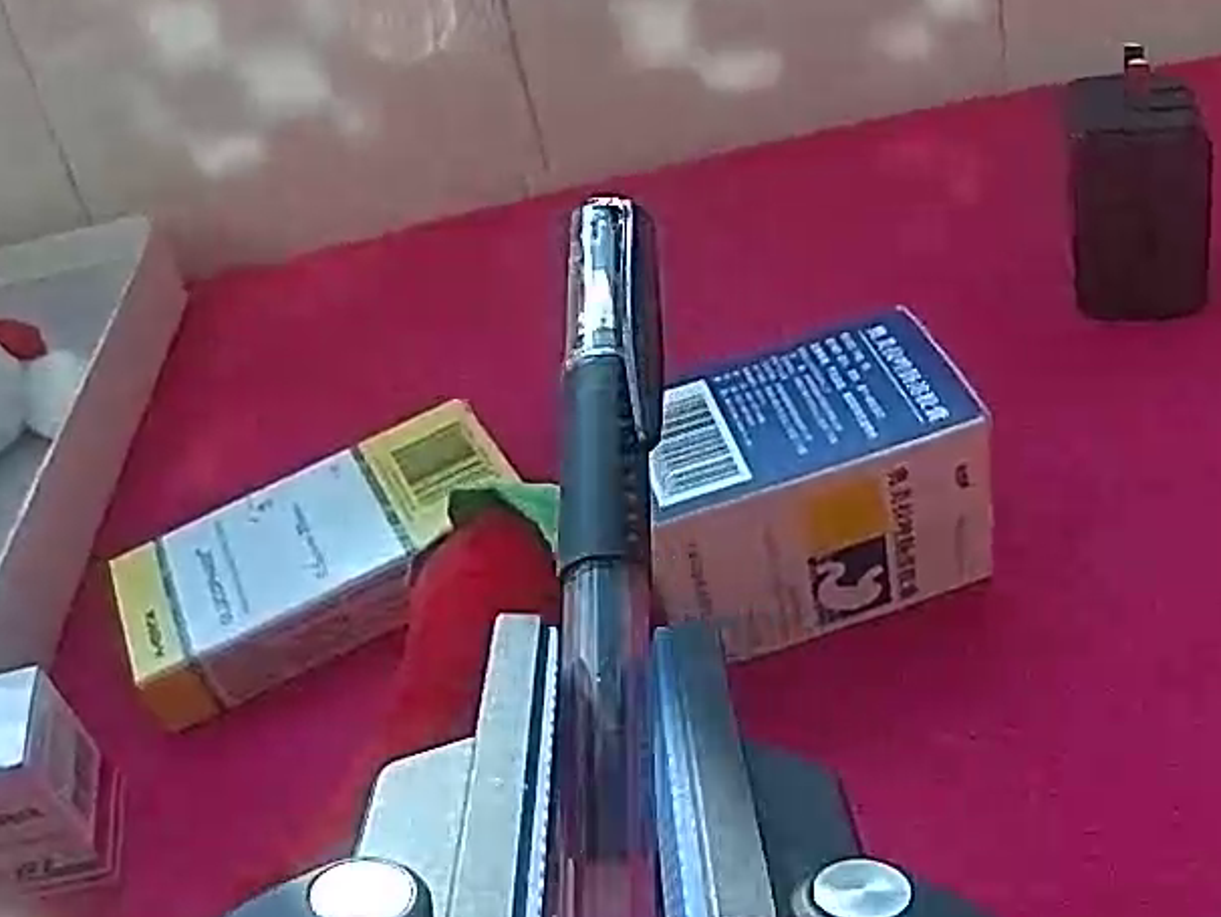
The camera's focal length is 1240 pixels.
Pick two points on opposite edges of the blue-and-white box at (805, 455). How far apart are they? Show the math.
Physical size ≈ 6.9 cm
Opposite edges: (769, 348), (863, 623)
Apparent size = √((863 − 769)² + (623 − 348)²) = 291 px
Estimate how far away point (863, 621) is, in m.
0.29
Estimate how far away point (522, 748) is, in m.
0.10
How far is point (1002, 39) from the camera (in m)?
0.49
